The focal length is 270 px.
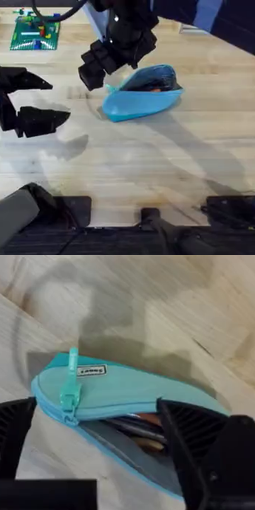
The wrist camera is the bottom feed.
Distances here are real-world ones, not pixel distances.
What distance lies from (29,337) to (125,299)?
114mm

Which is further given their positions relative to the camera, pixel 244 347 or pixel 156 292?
pixel 244 347

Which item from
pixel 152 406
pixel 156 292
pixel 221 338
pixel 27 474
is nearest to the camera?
pixel 152 406

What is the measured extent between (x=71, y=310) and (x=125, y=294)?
0.060 m

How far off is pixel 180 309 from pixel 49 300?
143mm

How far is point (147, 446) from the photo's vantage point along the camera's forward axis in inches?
12.41

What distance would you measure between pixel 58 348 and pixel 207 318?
6.65 inches

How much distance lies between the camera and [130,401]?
0.776ft

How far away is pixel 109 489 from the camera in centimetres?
37.3

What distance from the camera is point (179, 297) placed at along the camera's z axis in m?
0.301

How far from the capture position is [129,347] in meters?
0.311

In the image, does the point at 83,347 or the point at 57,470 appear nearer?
the point at 83,347

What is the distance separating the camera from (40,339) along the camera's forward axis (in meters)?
0.294

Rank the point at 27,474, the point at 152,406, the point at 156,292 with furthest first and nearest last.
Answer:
the point at 27,474 → the point at 156,292 → the point at 152,406

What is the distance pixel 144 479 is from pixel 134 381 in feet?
0.297

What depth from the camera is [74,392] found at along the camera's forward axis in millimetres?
228

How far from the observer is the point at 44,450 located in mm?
340

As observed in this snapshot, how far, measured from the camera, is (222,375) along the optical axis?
1.107 ft

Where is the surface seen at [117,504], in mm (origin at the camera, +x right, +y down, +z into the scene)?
(-15, 172, 383)

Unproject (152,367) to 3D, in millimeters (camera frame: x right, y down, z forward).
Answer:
(28, -17, 323)

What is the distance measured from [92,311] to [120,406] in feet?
0.392

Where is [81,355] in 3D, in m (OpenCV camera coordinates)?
(-0.051, -0.030, 0.295)

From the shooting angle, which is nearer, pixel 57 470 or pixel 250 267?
pixel 250 267
